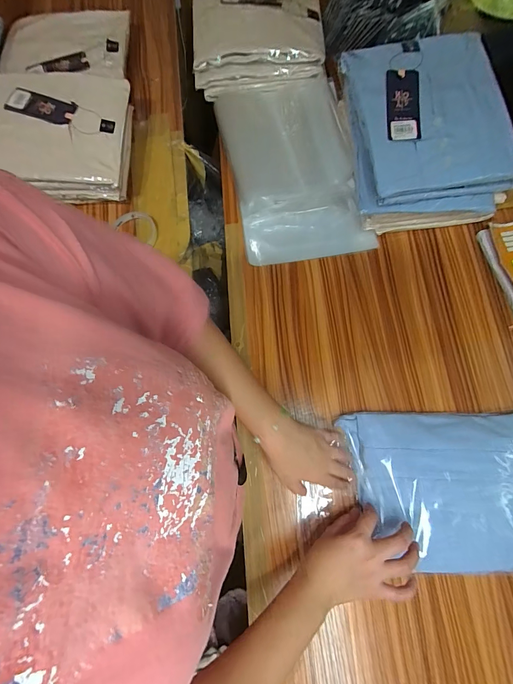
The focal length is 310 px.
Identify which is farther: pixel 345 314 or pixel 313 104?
pixel 313 104

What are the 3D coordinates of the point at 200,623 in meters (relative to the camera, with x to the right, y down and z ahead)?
(-0.037, 0.186, 0.207)

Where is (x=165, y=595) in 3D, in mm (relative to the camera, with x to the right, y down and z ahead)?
(-55, 155, 192)

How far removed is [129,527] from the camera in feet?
0.61

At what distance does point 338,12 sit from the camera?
60.0 cm

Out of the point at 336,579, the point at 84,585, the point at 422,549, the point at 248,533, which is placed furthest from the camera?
the point at 248,533

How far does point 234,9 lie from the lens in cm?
61.9

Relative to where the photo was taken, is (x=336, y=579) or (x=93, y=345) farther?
(x=336, y=579)

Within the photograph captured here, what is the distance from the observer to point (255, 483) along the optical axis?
1.520 ft

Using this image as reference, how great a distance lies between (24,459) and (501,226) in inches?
28.11

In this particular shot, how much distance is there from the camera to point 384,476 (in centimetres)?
43.9

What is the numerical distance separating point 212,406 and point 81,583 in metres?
0.12

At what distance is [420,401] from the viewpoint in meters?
0.49

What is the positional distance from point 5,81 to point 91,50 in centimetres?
18.4

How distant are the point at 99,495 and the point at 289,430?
0.794ft

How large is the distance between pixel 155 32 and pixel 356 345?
0.83 m

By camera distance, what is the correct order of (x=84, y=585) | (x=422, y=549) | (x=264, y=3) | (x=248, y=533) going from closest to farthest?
1. (x=84, y=585)
2. (x=422, y=549)
3. (x=248, y=533)
4. (x=264, y=3)

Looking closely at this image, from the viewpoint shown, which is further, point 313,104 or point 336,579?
point 313,104

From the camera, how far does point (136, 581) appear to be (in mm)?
180

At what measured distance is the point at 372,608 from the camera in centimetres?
42.8

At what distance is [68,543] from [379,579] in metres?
0.35

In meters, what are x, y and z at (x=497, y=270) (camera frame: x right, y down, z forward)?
(0.415, -0.123, 0.534)

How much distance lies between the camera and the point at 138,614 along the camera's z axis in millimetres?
175
